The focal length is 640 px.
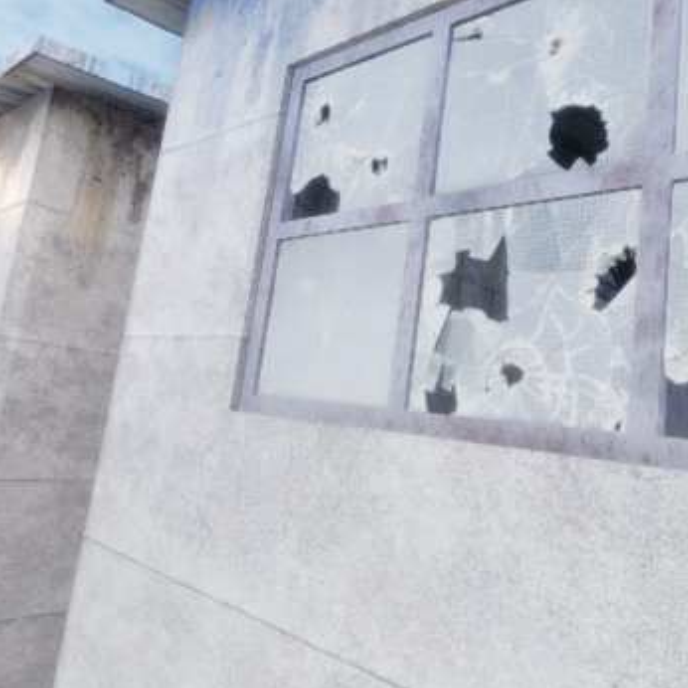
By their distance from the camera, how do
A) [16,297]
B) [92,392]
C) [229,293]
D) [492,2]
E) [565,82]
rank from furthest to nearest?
1. [92,392]
2. [16,297]
3. [565,82]
4. [229,293]
5. [492,2]

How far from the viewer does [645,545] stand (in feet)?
6.41

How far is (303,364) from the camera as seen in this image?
5.58 m

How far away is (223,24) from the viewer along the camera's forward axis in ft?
14.8

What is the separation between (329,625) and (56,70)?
19.9ft

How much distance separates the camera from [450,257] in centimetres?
706

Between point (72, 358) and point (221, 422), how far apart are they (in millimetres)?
4038

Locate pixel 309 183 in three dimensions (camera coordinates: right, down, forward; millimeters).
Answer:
(-284, -1421, 5593)

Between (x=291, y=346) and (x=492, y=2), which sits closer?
(x=492, y=2)

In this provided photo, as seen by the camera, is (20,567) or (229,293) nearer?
(229,293)

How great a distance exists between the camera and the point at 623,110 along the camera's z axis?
6.17 meters

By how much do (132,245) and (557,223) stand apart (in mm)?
5518

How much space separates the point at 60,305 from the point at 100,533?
335 cm

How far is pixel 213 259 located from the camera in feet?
13.3

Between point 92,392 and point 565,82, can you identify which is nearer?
point 565,82

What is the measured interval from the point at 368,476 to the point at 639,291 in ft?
4.51

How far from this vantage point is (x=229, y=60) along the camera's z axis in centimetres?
437

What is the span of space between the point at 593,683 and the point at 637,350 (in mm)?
1081

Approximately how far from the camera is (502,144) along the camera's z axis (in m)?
7.39

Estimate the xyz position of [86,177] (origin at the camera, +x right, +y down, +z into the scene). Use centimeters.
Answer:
(-275, -182, 710)

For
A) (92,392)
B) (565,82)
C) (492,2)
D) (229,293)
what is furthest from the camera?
(92,392)

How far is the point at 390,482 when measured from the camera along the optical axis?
8.95 feet

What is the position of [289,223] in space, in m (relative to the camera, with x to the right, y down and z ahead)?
(-0.30, -0.70, 3.66)
